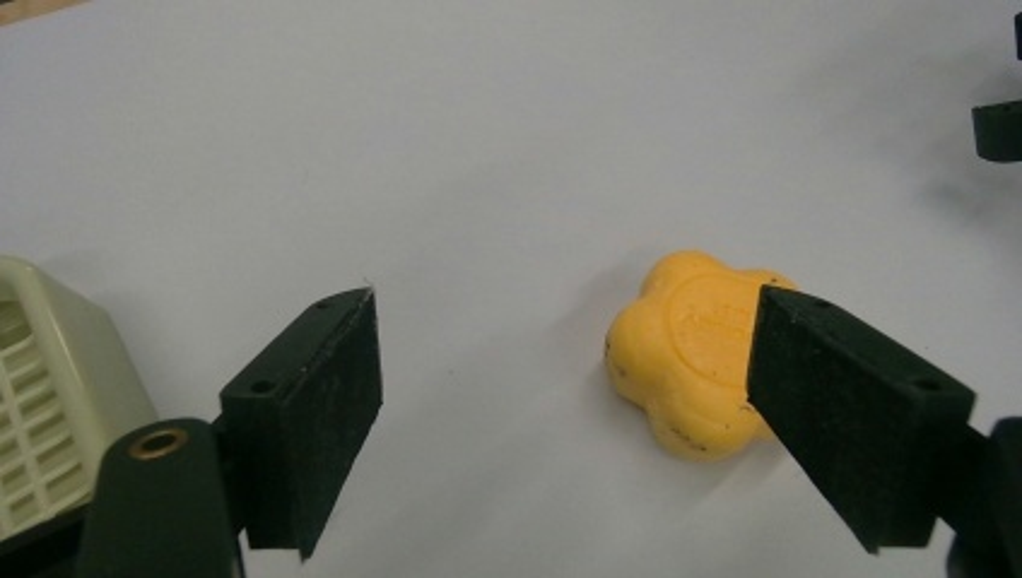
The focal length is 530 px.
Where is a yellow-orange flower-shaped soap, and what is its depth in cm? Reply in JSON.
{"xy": [692, 355], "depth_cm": 14.7}
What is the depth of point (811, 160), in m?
0.24
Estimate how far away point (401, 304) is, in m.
0.19
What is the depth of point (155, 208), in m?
0.22
